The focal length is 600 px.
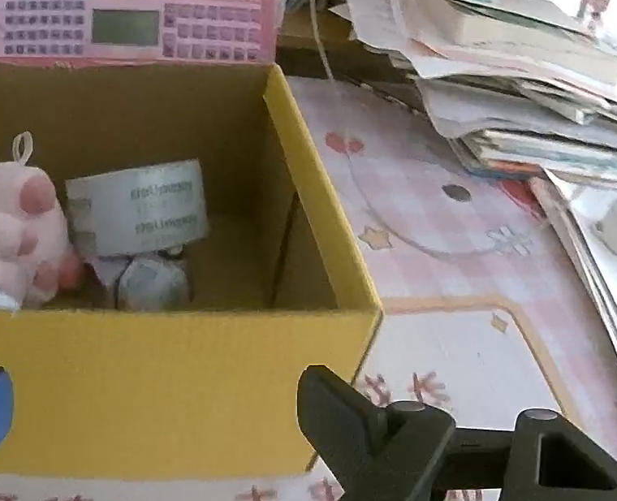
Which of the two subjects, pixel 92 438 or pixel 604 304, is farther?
pixel 604 304

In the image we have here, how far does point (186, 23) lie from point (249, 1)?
7.3 cm

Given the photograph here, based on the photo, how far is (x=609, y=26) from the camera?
690mm

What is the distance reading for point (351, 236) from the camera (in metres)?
0.246

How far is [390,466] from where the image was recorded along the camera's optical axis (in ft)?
0.265

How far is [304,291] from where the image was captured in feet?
0.985

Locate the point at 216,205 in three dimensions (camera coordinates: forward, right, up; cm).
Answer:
(42.3, -6.5, 3.2)

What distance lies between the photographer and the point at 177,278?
324 millimetres

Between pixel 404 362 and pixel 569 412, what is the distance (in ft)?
0.393

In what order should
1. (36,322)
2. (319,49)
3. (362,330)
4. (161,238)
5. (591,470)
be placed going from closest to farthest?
(591,470) < (36,322) < (362,330) < (161,238) < (319,49)

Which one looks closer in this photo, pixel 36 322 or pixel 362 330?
pixel 36 322

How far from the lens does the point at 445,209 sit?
1.668 ft

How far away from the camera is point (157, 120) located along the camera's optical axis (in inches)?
14.58

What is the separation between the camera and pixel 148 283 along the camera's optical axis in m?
0.317

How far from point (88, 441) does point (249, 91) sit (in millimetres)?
236

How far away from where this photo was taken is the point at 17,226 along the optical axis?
286 millimetres

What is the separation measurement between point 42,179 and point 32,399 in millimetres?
134

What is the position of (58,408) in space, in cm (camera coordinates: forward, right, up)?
(21.6, -9.5, -6.3)

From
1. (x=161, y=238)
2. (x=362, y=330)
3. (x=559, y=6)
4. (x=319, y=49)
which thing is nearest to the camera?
(x=362, y=330)

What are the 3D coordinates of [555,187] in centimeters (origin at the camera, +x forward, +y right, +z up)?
(53.9, 23.7, 5.5)

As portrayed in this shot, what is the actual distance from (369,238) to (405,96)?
0.273m

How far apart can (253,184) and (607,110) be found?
0.382 m
